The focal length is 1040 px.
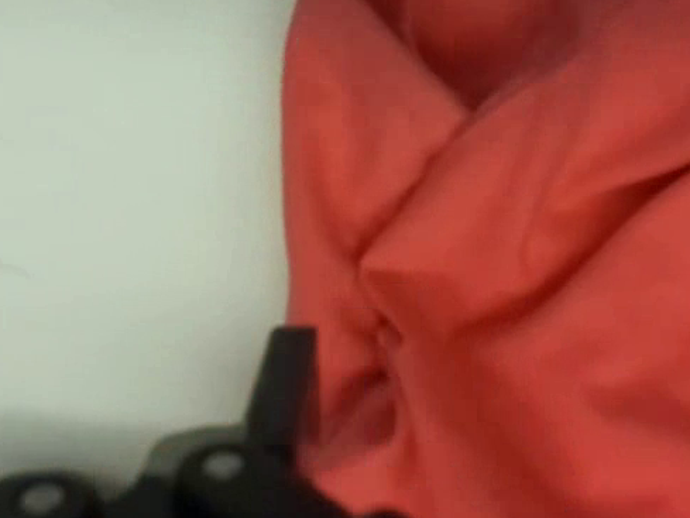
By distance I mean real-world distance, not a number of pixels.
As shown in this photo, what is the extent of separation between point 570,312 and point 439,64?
6.9 centimetres

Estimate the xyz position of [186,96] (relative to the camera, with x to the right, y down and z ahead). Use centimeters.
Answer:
(-4.1, -4.3, 27.4)

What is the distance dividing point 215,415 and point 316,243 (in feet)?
0.258

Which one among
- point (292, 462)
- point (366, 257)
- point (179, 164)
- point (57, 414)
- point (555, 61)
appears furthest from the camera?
point (57, 414)

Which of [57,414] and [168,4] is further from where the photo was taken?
[57,414]

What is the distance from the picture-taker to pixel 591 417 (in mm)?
251

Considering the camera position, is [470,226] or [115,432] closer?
[470,226]

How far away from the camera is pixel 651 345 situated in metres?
0.253

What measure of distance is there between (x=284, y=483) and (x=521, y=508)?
0.141 m

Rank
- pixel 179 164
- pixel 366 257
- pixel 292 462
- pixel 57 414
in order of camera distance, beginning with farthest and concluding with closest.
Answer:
1. pixel 57 414
2. pixel 179 164
3. pixel 366 257
4. pixel 292 462

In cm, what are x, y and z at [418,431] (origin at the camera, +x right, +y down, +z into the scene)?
(1.7, 4.0, 24.1)

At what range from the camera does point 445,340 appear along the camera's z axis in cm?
25.7

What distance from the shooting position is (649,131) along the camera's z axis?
0.241m

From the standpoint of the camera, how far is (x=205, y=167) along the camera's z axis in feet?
0.921

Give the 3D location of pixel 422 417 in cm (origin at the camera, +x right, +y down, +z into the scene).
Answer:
(1.8, 3.7, 24.1)

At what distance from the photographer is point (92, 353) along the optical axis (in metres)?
0.308

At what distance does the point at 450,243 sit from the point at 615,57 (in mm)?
59

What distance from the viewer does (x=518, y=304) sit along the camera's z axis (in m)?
0.259

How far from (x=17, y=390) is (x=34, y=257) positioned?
0.045 metres

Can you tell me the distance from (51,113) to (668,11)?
160mm

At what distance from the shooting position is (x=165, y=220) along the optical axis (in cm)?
28.8

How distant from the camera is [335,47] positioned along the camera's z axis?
244mm

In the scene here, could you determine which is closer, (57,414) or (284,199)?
(284,199)
